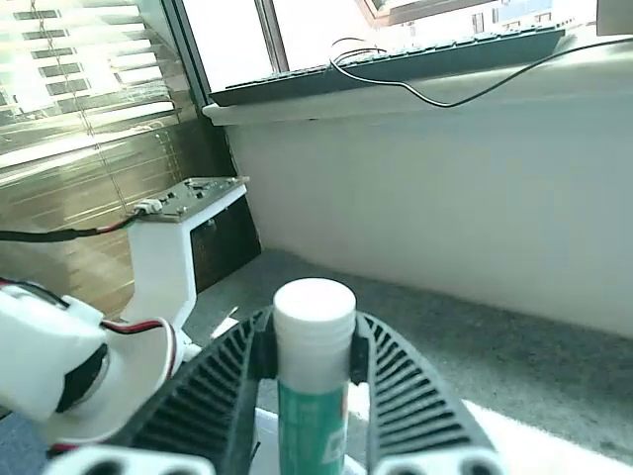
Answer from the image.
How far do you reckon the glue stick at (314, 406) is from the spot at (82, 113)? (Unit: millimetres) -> 668 millimetres
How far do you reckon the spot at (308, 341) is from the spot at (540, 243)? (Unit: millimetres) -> 415 millimetres
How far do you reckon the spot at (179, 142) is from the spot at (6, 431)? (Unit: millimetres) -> 470 millimetres
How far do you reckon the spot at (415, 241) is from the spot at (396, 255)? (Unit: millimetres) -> 44 millimetres
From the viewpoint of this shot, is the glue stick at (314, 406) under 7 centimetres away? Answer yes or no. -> no
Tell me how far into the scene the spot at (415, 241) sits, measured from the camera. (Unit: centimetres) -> 57.1 centimetres
